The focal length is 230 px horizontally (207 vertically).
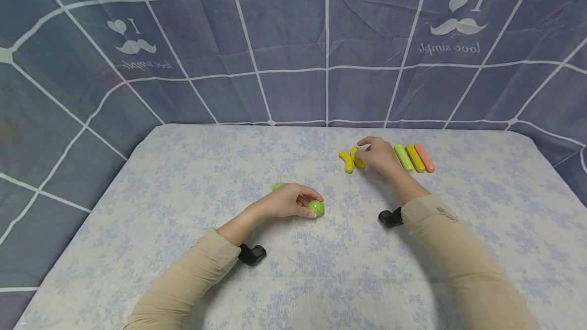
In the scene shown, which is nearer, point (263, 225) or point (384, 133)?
point (263, 225)

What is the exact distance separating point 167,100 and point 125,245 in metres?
0.387

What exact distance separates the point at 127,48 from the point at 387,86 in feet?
1.854

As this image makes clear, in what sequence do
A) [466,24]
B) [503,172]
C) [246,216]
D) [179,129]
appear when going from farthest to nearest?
[179,129], [503,172], [466,24], [246,216]

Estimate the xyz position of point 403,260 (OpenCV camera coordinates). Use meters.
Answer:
(0.193, 0.186, 0.411)

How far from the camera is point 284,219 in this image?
47.7 centimetres

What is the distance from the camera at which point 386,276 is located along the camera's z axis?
0.399 meters

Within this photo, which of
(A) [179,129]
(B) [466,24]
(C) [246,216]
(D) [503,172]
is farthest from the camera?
(A) [179,129]

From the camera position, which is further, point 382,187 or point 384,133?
point 384,133

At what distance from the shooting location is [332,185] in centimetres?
52.1

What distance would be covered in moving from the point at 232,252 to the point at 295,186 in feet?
0.532

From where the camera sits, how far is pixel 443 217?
1.082 ft

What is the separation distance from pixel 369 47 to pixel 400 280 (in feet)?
1.574

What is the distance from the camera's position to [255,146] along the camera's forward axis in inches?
23.98

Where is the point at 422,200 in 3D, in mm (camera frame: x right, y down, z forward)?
(192, 60, 348)

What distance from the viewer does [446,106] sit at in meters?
0.565

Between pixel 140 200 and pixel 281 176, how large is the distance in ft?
1.026

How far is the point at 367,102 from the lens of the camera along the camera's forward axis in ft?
1.859

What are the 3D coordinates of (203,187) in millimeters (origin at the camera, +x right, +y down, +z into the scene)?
(-205, 56, 533)

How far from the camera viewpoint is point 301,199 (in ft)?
1.582

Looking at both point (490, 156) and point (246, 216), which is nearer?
point (246, 216)

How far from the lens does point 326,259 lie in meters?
0.418

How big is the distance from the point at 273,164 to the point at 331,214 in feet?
0.634
